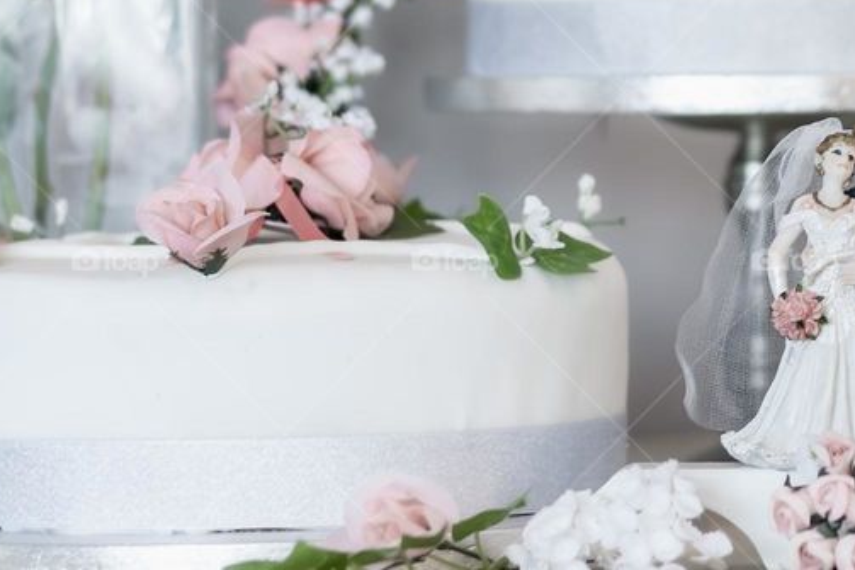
distance from the bride and groom figurine near (x=837, y=300) to the silver ribbon band near (x=753, y=34)? (Unit: mm) Return JSON.
=> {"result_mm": 178}
What is the distance between the camera and the bride and groom figurine near (x=837, y=300)? (Unit: mm) Return JSON.
=> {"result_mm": 983}
What is the true 3D distance from the point at (x=832, y=274) to the white wedding dress near (x=832, y=358)? (Unit: mm) Return JSON.
=> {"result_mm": 26}
Looking at this photo, would you say the white wedding dress is nearer to the camera than the silver ribbon band near (x=753, y=34)? Return JSON.
=> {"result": true}
Depth-wise, which is further back, the point at (x=111, y=9) or the point at (x=832, y=274)? Return JSON.
=> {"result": "point at (x=111, y=9)"}
How far off is the point at (x=235, y=230) from whoever took this picture? (Unit: mm) Return JSON.
=> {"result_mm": 987}
Along the viewing direction, how far away is the point at (x=186, y=7)? (Unit: mm) Return JSON.
=> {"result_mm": 1204}
Please compute the straight-line distance between the point at (x=111, y=9) and the point at (x=235, y=230). (Unit: mm) Return JSON.
=> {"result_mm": 235}
